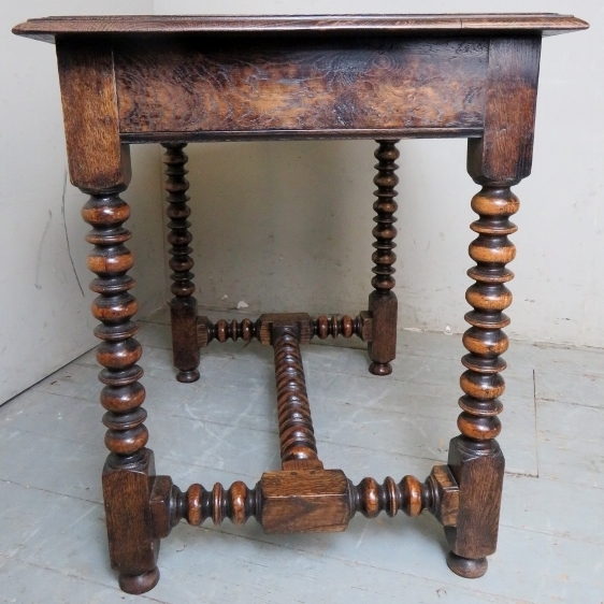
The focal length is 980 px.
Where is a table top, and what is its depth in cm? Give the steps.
Pixel: (292, 26)
Edges: (13, 30), (585, 22)
Span in the image = √((585 - 13)² + (30 - 22)²) = 572 px
Real span ≈ 67.2 cm
Depth = focal length · real span / span in the image = 980 · 67.2 / 572 = 115.1 cm
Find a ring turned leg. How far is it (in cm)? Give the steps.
Pixel: (120, 397)
Edges: (104, 193), (137, 590)
Span in the image = √((137 - 104)² + (590 - 193)²) = 398 px
Real span ≈ 53.0 cm
Depth = focal length · real span / span in the image = 980 · 53.0 / 398 = 130.5 cm
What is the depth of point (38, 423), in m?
1.778
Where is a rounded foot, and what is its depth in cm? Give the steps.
Pixel: (139, 581)
Edges: (119, 587), (158, 577)
Span in the image = √((158 - 119)² + (587 - 577)²) = 40 px
Real span ≈ 5.4 cm
Depth = focal length · real span / span in the image = 980 · 5.4 / 40 = 132.3 cm
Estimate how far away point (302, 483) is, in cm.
134.3
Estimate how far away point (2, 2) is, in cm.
179.0
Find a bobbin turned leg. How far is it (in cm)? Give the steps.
Pixel: (492, 300)
Edges: (466, 575), (518, 38)
Span in the image = √((518 - 466)² + (575 - 38)²) = 540 px
Real span ≈ 71.0 cm
Depth = focal length · real span / span in the image = 980 · 71.0 / 540 = 128.9 cm
